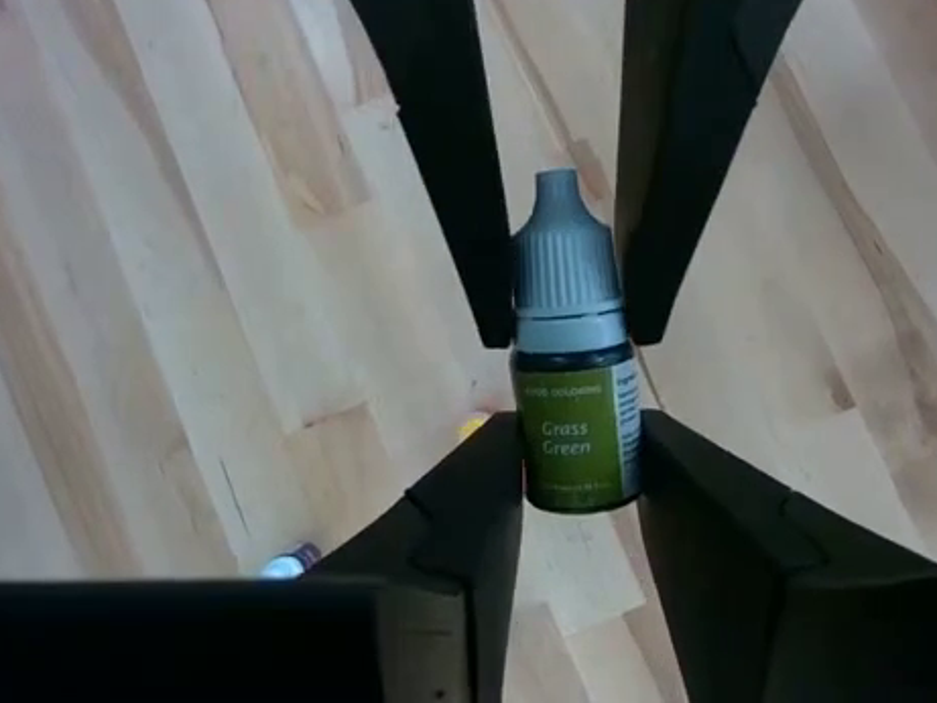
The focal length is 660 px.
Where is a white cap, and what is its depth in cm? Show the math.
Location: (566, 277)
Endpoints: (556, 169), (569, 315)
Apparent size = √((569 − 556)² + (315 − 169)²) = 147 px
Actual size ≈ 2.1 cm
Depth = focal length × actual size ÷ apparent size = 660 × 2.1 ÷ 147 = 9.4 cm
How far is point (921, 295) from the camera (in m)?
0.321
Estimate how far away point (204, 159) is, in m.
0.340
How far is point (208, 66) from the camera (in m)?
0.344
